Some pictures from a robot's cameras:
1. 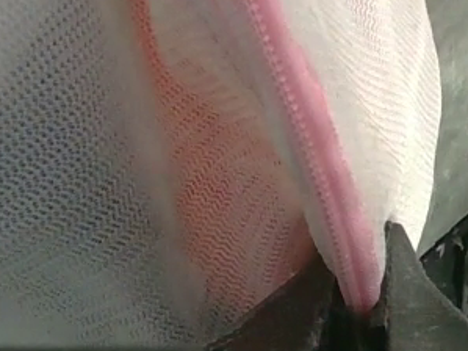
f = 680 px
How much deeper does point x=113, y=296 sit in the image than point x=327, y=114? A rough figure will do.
approximately 2 centimetres
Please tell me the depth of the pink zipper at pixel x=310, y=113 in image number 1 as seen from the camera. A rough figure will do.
approximately 10 centimetres
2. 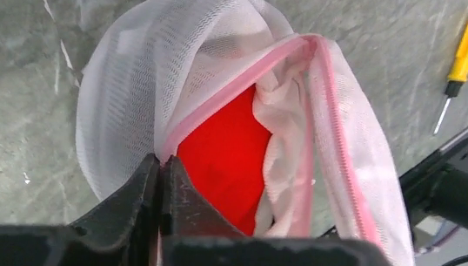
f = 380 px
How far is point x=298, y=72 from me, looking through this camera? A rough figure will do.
approximately 18 centimetres
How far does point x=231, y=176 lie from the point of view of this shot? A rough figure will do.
approximately 19 centimetres
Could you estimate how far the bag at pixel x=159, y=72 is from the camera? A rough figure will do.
approximately 15 centimetres
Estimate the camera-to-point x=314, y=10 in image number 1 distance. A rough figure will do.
approximately 12 centimetres
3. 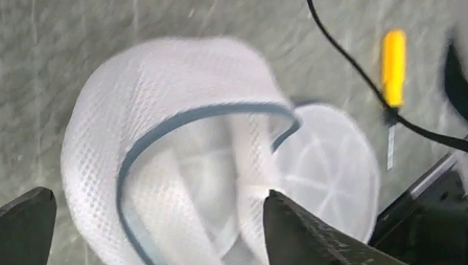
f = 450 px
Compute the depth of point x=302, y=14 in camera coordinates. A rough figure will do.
approximately 44 centimetres
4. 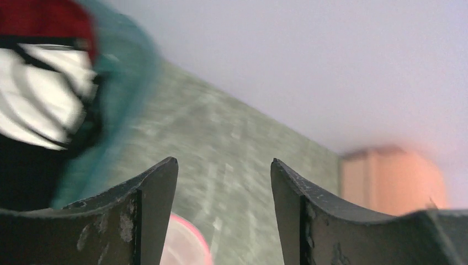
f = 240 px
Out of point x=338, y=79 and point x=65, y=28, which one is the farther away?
point x=338, y=79
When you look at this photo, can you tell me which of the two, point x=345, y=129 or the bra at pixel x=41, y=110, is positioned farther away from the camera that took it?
point x=345, y=129
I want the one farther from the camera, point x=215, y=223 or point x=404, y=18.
point x=215, y=223
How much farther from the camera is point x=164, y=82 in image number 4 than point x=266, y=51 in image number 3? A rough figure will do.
7 centimetres
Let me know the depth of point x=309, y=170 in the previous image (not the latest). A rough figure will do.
approximately 39 centimetres
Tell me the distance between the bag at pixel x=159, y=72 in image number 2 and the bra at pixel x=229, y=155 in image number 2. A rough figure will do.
approximately 6 centimetres
